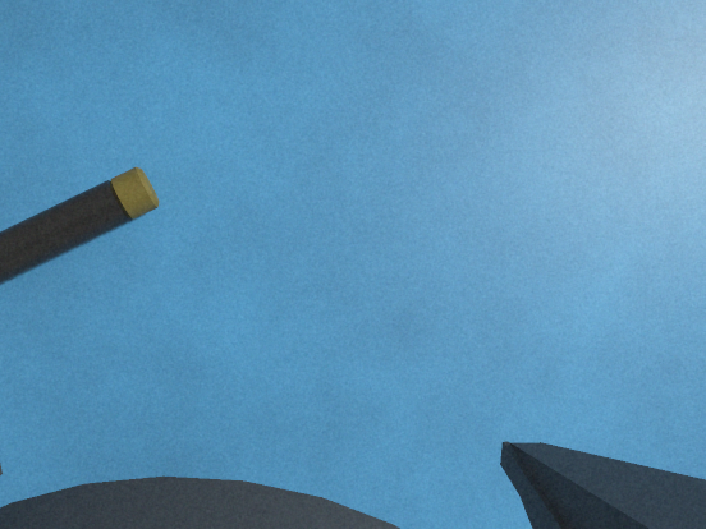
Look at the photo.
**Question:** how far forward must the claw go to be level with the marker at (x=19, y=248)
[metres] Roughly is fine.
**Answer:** About 0.06 metres along the axis.

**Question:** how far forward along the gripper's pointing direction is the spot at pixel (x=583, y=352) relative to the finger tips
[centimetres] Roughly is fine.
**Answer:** Looks like 8 centimetres.

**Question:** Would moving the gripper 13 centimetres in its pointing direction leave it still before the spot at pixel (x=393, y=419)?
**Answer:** Nope

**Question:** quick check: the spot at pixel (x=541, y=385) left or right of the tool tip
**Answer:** Pretty sure it's right.

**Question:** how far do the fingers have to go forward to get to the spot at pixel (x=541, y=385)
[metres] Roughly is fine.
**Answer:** It's 0.07 metres.

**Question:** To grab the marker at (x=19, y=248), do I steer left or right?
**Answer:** I'm going with left.

